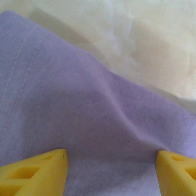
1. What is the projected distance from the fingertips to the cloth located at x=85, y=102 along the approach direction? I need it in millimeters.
Around 16 millimeters
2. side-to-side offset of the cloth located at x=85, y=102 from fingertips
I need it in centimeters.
1.6 centimeters to the left
